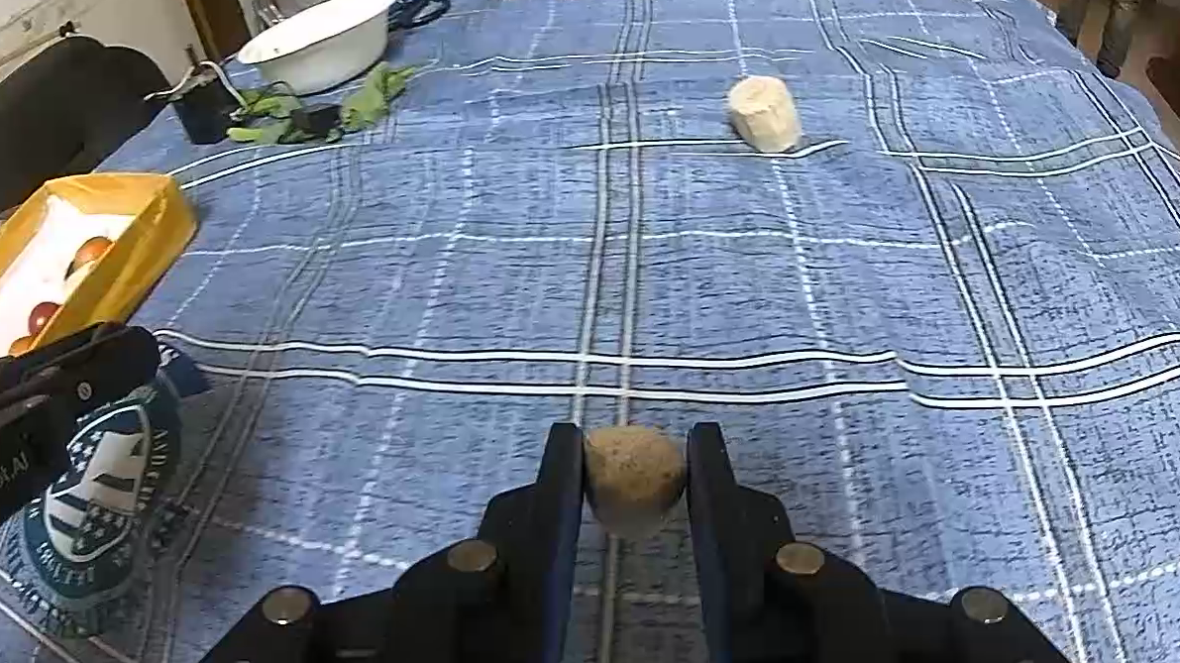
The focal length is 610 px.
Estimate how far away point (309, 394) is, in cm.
21.8
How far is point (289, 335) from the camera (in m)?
0.242
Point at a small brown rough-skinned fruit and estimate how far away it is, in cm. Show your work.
Location: (634, 466)
Opposite edges: (632, 425), (639, 537)
Span in pixels = √((639 − 632)² + (537 − 425)²) = 112 px
Actual span ≈ 2.2 cm
Depth = focal length × actual span / span in pixels = 610 × 2.2 / 112 = 12.0 cm
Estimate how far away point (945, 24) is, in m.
0.412
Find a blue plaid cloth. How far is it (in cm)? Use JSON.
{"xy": [970, 322], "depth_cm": 21.1}
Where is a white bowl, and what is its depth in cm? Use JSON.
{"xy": [326, 46], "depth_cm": 40.4}
